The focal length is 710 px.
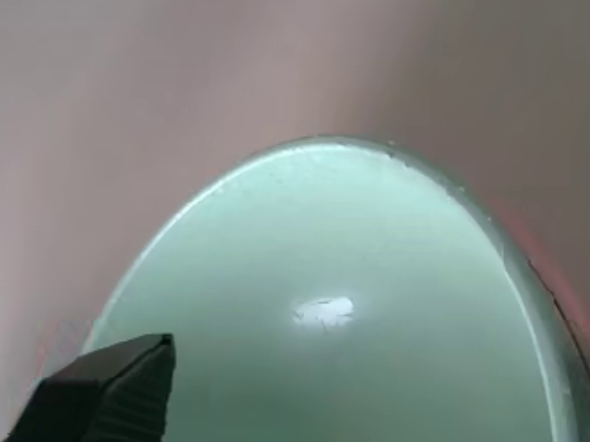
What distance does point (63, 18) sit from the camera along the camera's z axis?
0.356 metres

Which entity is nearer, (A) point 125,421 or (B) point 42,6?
(A) point 125,421

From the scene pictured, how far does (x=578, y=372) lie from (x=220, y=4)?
22.4 centimetres

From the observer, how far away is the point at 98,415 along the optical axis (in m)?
0.072

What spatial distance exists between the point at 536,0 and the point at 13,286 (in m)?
0.252

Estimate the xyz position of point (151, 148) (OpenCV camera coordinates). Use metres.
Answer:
(-0.055, -0.028, 0.283)

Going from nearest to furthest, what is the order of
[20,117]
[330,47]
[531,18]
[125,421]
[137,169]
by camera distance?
[125,421] < [531,18] < [330,47] < [137,169] < [20,117]

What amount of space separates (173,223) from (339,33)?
4.22 inches

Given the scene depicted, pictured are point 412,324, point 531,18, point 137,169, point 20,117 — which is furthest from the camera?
point 20,117

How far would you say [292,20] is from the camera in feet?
0.819

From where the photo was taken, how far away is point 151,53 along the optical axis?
30.0cm

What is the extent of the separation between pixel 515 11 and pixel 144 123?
6.07 inches

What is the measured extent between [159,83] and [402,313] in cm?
17.1

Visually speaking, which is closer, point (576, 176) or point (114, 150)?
point (576, 176)

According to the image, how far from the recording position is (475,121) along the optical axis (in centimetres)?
19.1

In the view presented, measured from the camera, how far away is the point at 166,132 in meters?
0.280

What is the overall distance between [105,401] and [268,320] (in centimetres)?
9.5

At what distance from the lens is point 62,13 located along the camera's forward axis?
35.9 cm

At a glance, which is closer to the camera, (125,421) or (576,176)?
(125,421)

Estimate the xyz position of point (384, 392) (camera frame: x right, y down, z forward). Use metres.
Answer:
(0.021, 0.041, 0.166)

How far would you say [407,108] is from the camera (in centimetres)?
20.7

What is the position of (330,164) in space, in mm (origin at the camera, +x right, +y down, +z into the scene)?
(6, -10, 125)

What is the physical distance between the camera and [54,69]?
350 millimetres
